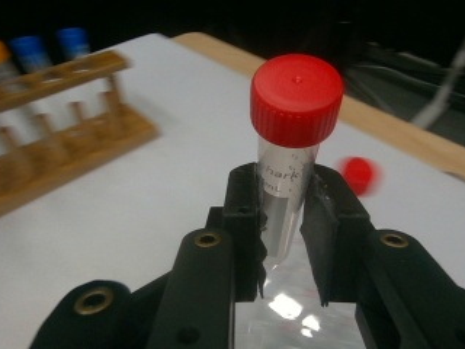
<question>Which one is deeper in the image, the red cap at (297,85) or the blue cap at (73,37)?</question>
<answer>blue cap</answer>
